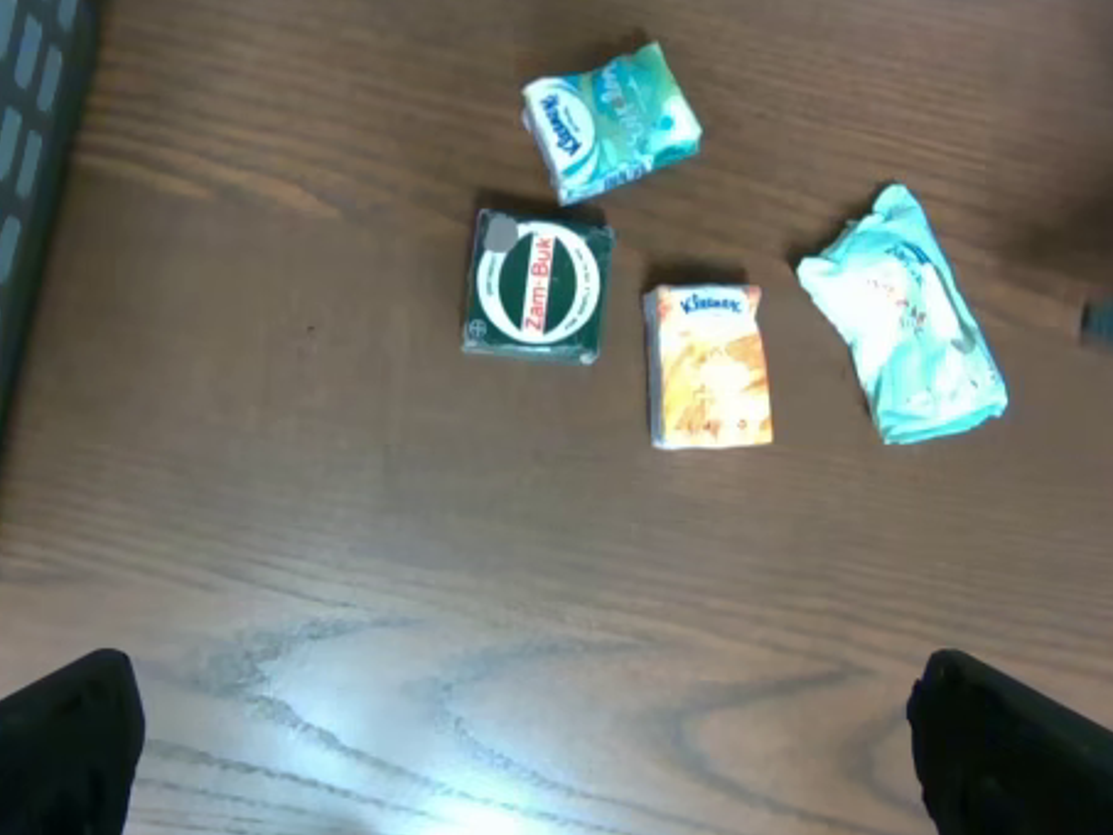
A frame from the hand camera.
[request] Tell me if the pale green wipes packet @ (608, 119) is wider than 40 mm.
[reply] Yes.
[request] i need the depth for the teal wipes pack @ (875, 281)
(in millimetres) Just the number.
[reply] 372
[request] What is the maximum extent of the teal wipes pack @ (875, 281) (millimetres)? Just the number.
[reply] 110
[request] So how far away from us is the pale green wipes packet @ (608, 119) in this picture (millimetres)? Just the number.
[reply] 357
